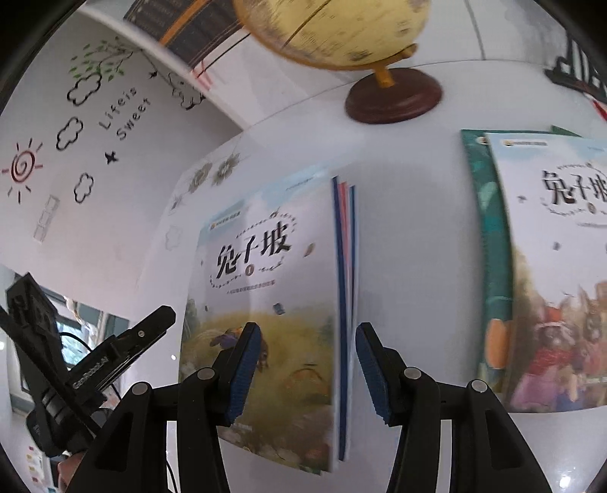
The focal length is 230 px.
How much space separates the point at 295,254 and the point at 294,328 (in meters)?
0.05

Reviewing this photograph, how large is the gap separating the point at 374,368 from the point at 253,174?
1.075 ft

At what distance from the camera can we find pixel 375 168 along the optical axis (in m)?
0.21

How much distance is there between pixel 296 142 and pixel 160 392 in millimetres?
334

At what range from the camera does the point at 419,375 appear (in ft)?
0.23

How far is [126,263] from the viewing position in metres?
1.08

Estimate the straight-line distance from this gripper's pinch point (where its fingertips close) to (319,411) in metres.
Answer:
0.05

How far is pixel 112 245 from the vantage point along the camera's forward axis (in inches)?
39.29

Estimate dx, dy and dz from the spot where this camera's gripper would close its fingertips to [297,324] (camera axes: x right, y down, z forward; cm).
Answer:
(-0.6, -0.2, 1.3)

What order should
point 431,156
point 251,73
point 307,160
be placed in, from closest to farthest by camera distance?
1. point 431,156
2. point 307,160
3. point 251,73

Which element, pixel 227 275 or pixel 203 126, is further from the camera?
pixel 203 126

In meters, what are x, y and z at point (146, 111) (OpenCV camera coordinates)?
(-1.129, -1.109, 1.068)

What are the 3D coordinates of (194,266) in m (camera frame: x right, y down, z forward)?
(-0.124, -0.003, 0.239)

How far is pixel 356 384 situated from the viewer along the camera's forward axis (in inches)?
5.83

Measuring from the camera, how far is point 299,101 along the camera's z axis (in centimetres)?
36.0

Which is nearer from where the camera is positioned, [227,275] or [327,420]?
[327,420]

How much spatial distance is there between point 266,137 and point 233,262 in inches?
11.06

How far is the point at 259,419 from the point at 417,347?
11.5 centimetres

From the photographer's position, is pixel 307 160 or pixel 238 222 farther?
pixel 307 160

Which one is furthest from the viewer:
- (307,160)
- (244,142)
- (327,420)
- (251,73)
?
(244,142)

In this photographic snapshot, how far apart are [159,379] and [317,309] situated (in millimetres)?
320

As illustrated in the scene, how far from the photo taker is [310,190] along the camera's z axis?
0.18 meters

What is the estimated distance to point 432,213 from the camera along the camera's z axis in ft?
0.54

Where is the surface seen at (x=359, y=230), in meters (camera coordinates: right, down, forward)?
(0.045, -0.033, 0.195)

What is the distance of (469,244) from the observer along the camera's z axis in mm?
139

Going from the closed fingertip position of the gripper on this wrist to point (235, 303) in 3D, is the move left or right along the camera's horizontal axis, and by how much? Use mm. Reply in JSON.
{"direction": "left", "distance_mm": 58}

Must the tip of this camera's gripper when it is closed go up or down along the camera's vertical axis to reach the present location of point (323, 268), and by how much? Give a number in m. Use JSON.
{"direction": "up", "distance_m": 0.037}
